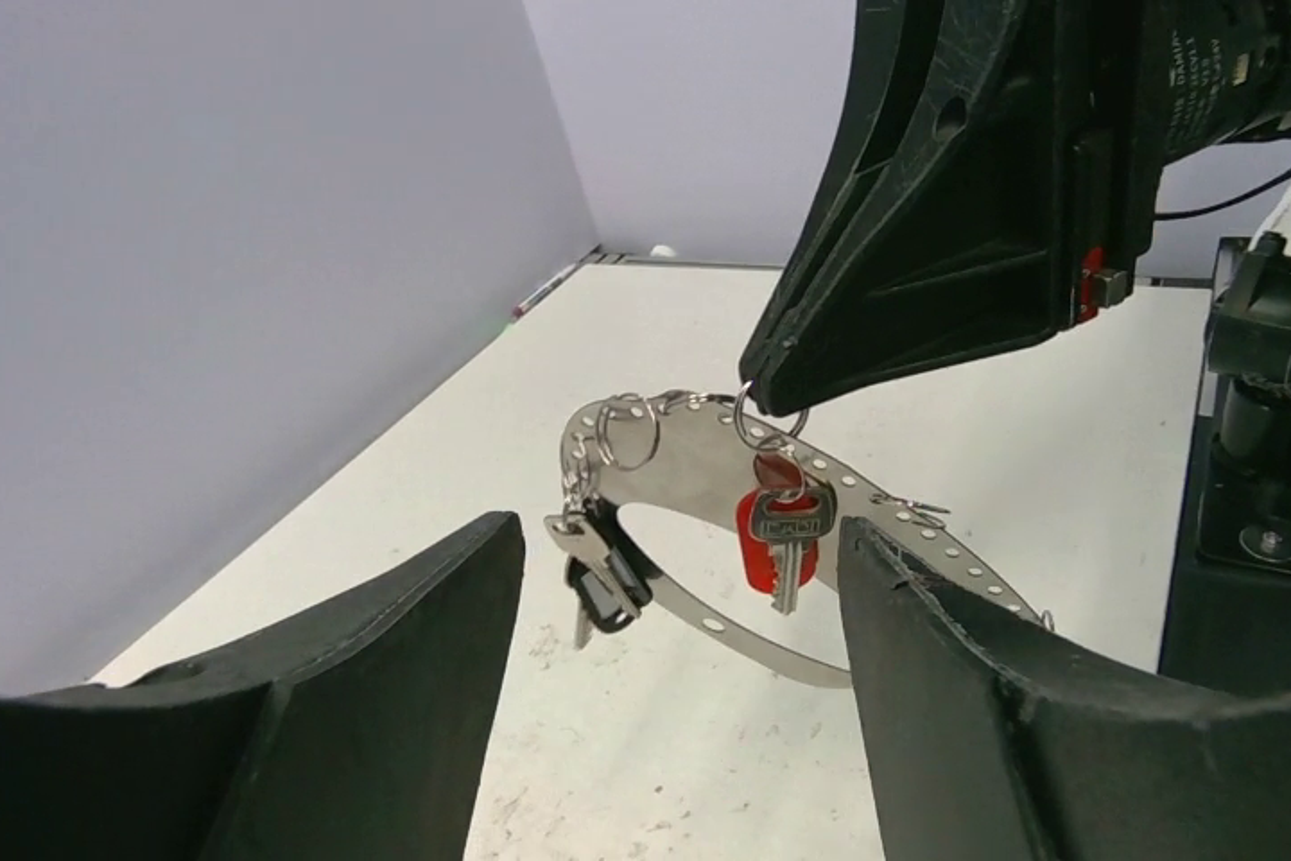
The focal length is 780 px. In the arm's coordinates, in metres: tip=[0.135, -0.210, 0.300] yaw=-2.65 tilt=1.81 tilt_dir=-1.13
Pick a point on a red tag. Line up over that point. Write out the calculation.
Red tag: at (753, 551)
Spot straight below the gripper: below the image
Offset right in the image ≈ 0.008 m
Offset up in the image ≈ 0.048 m
Image right, in the arm's axes = (cos(yaw), sin(yaw)) = (cos(-2.65), sin(-2.65)) = (-0.882, -0.472)
Image up, in the arm's axes = (-sin(yaw), cos(yaw)) = (0.472, -0.882)
Move = offset right × image right + offset up × image up = 0.008 × (-0.882, -0.472) + 0.048 × (0.472, -0.882) = (0.016, -0.046) m
Target = tip + move = (0.135, -0.210) + (0.016, -0.046) = (0.151, -0.256) m
Distance to move = √(0.016² + (-0.046)²) = 0.049 m
Lined up already (within 0.02 m)? 0.049 ≥ 0.02, so no
